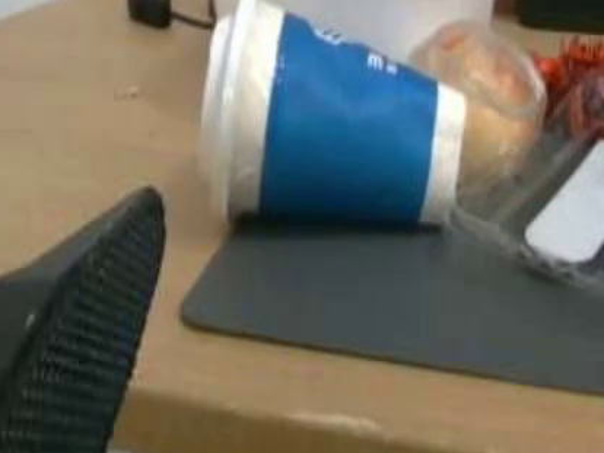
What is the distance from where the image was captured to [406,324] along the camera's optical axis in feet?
0.93

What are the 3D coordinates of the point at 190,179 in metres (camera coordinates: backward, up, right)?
(-0.399, 0.020, -0.059)

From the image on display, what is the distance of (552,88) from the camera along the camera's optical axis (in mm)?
439

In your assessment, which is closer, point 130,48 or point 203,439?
point 203,439

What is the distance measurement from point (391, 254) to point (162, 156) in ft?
0.53

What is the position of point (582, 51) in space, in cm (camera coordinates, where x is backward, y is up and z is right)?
(-52.2, 10.1, 21.9)

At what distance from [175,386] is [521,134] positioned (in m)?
0.21

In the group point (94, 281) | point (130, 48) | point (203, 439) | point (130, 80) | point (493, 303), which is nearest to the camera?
point (94, 281)

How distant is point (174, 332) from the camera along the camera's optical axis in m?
0.28

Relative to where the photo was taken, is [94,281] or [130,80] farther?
[130,80]

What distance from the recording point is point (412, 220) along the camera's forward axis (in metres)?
0.34

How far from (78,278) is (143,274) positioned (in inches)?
0.75

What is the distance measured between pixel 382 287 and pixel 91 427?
213 millimetres

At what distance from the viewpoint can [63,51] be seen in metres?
0.60

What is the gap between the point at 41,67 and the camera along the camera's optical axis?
0.56 metres

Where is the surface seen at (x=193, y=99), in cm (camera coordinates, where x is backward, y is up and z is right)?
(-50.8, 6.7, -7.4)

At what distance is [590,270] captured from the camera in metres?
0.27

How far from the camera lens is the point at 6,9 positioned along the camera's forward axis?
3.192 ft

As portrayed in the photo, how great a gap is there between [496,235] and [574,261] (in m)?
0.04

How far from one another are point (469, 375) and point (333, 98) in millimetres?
113

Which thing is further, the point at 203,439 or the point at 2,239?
the point at 2,239

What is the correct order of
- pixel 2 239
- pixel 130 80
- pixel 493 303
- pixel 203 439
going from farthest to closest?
pixel 130 80 → pixel 2 239 → pixel 493 303 → pixel 203 439

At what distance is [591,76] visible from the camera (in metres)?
0.43
